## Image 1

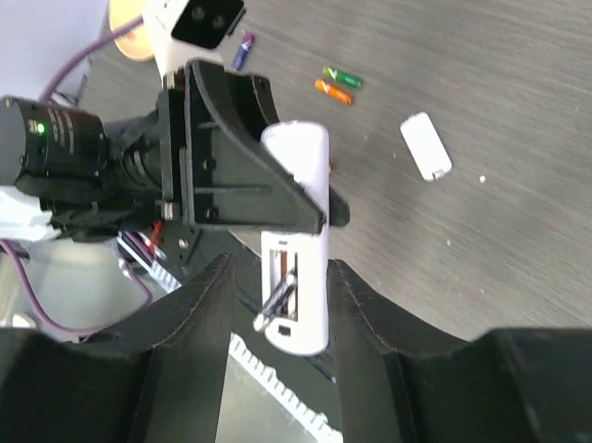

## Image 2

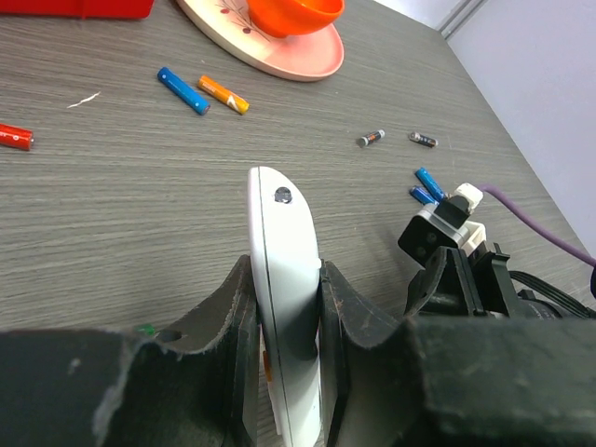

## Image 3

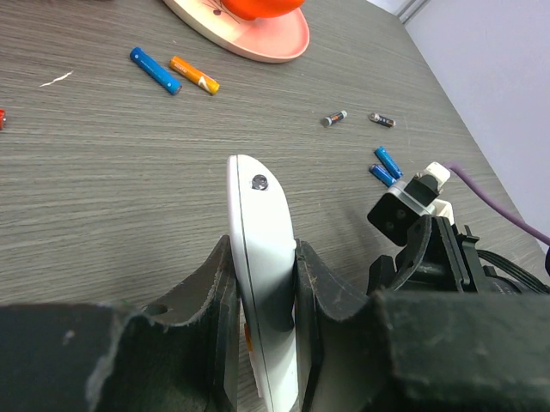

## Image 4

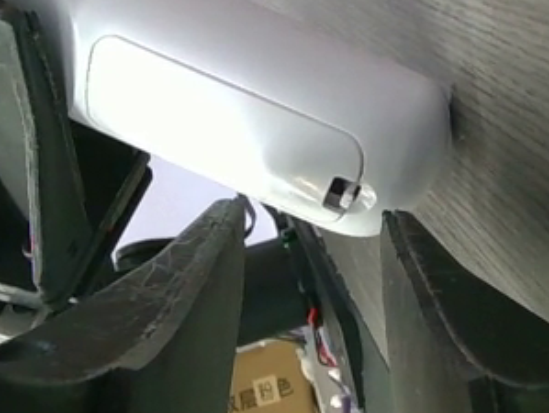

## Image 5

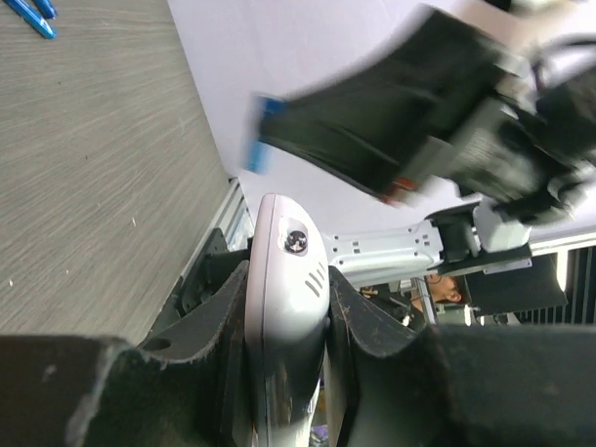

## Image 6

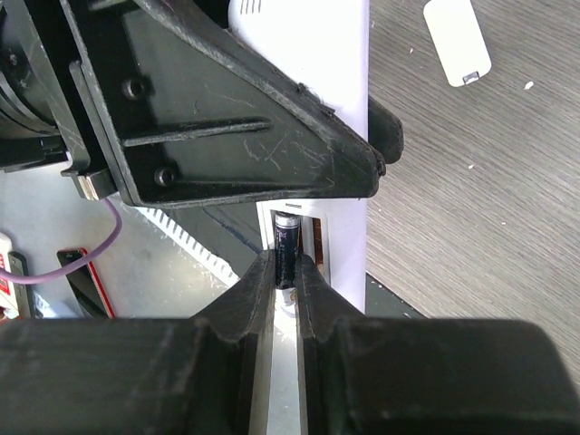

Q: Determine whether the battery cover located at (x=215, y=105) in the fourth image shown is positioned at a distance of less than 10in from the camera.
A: Yes
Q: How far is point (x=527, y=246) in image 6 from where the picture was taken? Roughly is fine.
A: 10in
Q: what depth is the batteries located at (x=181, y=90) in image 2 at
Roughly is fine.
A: 11in
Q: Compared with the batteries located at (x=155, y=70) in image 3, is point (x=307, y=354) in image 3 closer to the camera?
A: Yes
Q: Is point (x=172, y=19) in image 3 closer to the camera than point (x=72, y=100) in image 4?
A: No
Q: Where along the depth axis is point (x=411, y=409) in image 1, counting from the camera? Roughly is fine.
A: 2in
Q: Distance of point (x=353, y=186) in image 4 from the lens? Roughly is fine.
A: 6in
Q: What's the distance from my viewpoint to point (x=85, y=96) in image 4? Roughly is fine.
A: 6in
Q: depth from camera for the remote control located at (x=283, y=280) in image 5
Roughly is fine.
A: 3in
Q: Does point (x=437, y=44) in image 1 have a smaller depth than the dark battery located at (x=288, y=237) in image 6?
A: No
